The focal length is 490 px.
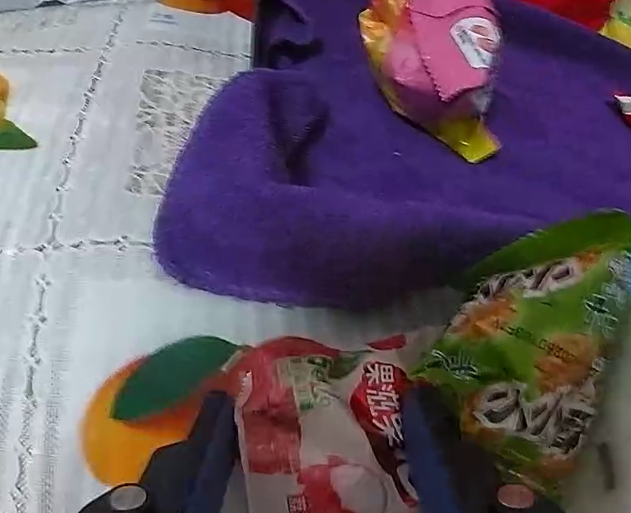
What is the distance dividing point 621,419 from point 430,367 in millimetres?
59

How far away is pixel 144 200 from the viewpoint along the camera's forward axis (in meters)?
0.164

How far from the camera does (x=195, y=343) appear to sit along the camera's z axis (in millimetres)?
140

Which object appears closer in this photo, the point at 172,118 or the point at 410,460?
the point at 410,460

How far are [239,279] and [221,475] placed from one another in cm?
6.3

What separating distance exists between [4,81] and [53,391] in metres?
0.157

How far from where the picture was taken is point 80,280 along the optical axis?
143 millimetres

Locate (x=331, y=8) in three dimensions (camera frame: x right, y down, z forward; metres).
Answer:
(0.009, -0.145, 0.260)

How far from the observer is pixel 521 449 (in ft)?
0.331

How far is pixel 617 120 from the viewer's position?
27.6cm

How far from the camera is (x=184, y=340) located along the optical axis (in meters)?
0.139

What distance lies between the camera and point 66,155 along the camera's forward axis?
17.0 centimetres

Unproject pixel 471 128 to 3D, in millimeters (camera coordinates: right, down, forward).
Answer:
(68, -57, 204)

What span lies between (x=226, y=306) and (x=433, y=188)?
0.315ft

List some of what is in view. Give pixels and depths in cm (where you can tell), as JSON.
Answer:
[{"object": "pink-and-yellow snack", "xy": [439, 53], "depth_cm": 16.1}, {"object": "purple towel", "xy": [369, 196]}, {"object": "red-and-white lychee snack packet", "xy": [319, 468], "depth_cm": 9.6}, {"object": "green packet", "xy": [537, 355], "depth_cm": 10.3}]

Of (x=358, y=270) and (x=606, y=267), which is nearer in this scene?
(x=606, y=267)

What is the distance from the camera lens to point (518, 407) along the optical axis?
10.2 centimetres

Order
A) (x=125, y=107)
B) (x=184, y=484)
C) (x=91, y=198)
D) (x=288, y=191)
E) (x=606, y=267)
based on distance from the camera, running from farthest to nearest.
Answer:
(x=125, y=107) → (x=91, y=198) → (x=288, y=191) → (x=606, y=267) → (x=184, y=484)
